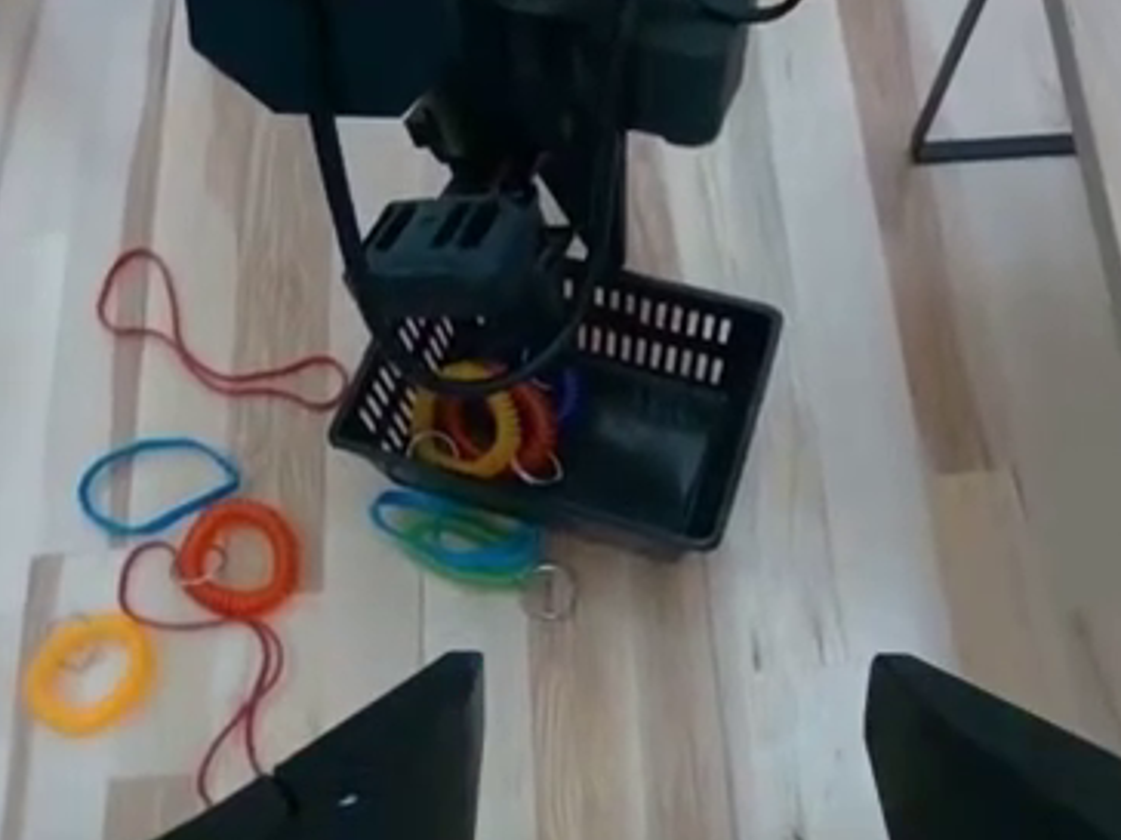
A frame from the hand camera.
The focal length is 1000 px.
In reality, the orange coil at [235, 515] is 0.055 m wide.
The distance between the camera and the orange coil at [235, 515] comes out to 0.441 m.
